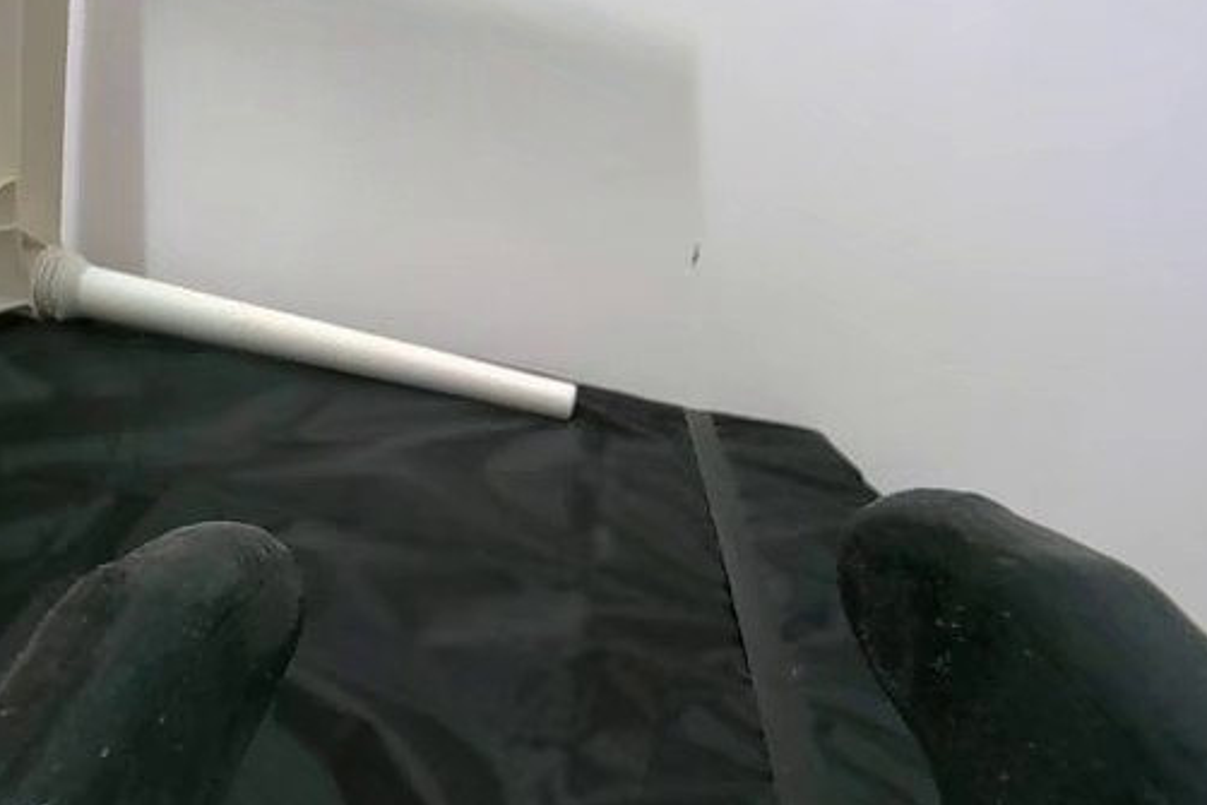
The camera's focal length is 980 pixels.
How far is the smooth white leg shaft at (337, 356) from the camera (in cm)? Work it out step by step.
Real size ≈ 38.4 cm
Opposite edges: (35, 278), (567, 417)
Size in the image = √((567 − 35)² + (417 − 278)²) = 550 px
Distance = focal length × real size ÷ size in the image = 980 × 38.4 ÷ 550 = 68.4 cm
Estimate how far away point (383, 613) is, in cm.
41.0
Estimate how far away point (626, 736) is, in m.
0.357
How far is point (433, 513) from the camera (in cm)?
52.5
